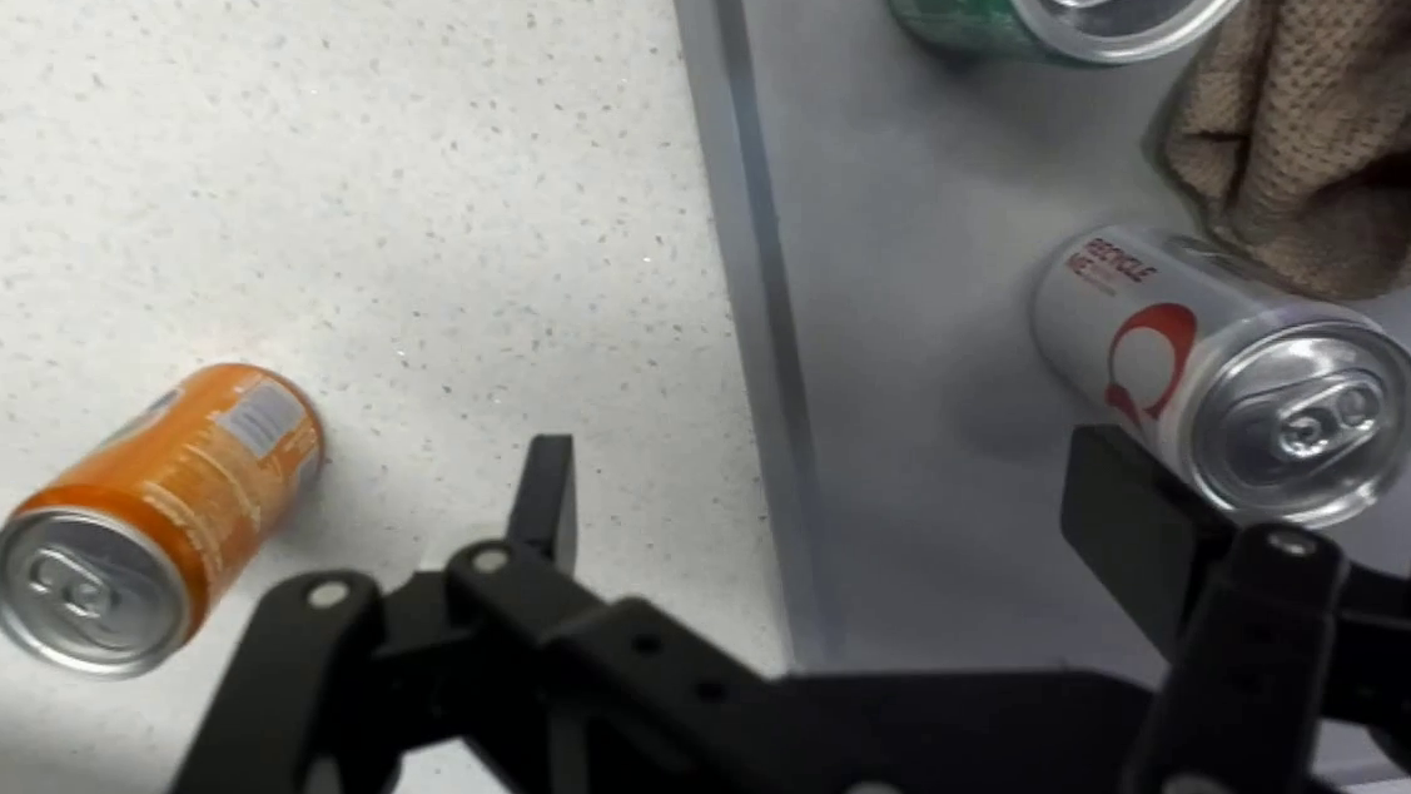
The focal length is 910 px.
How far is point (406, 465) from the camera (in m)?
0.343
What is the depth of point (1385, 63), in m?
0.266
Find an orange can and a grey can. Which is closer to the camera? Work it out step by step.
Orange can: pixel (204, 475), depth ≈ 26.6 cm
Grey can: pixel (1142, 323), depth ≈ 24.2 cm
Compare the depths: 24.2 < 26.6
Closer to the camera: grey can
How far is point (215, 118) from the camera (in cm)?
29.9
